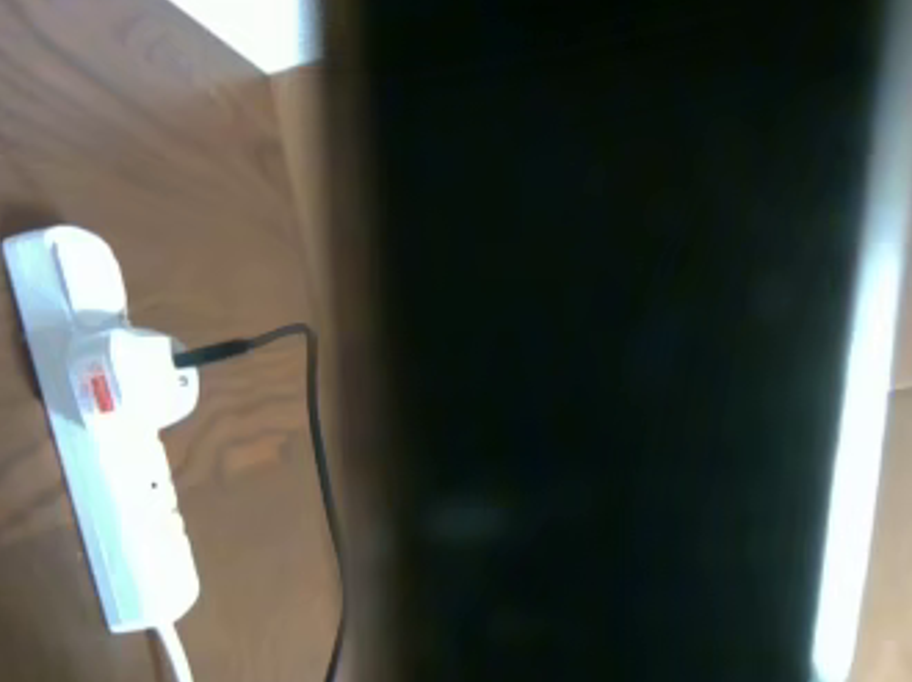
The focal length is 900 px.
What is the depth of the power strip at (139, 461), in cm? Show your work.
Actual size: about 20.4 cm
Endpoints: (76, 228), (181, 617)
Size in the image = sqrt((181 - 76)^2 + (617 - 228)^2) = 403 px
Depth = focal length * actual size / size in the image = 900 * 20.4 / 403 = 45.6 cm
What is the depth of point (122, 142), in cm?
55.3
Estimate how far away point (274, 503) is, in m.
0.673
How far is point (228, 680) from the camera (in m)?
0.557
